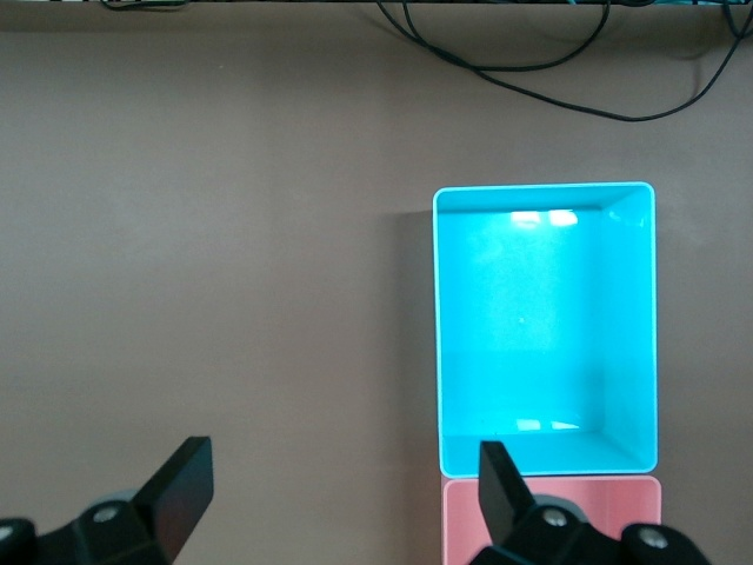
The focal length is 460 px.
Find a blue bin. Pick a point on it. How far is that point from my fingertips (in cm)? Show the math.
Where the fingertips would meet: pixel (349, 450), depth ≈ 16.4 cm
Blue bin: pixel (545, 270), depth ≈ 59.3 cm
Ahead = object depth − fingertip depth = 59.3 − 16.4 = 42.9 cm
Right of the fingertips ≈ 22.7 cm
Down from the fingertips ≈ -7.8 cm
Distance = √(ahead² + right² + down²) = √(42.9² + 22.7² + (-7.8)²) = 49.2 cm
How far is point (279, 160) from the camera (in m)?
0.59
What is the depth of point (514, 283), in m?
0.59
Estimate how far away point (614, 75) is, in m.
0.58
